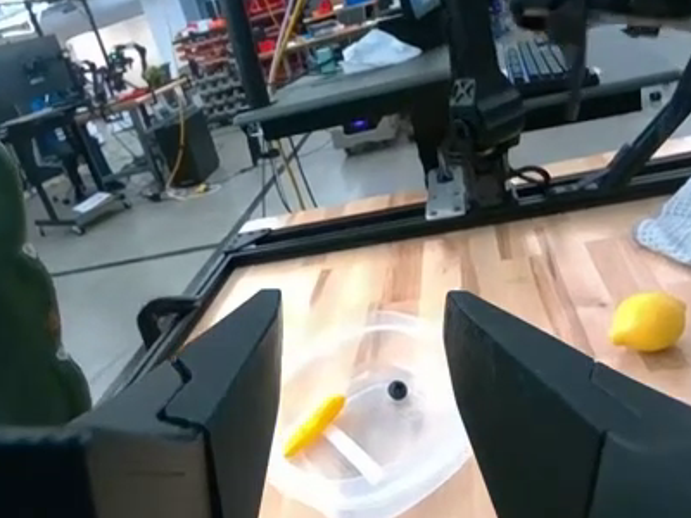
tell me up or down in the wrist image to point at the small dark berry located at (x=396, y=392)
Answer in JSON.
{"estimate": "down"}
I'm aiming for the small dark berry located at (x=396, y=392): left or right from here? Answer in JSON.
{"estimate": "right"}
Measured only along the gripper's pointing direction, how far away from the fingertips is the small dark berry located at (x=396, y=392) in mm? Answer in JSON.
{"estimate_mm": 277}
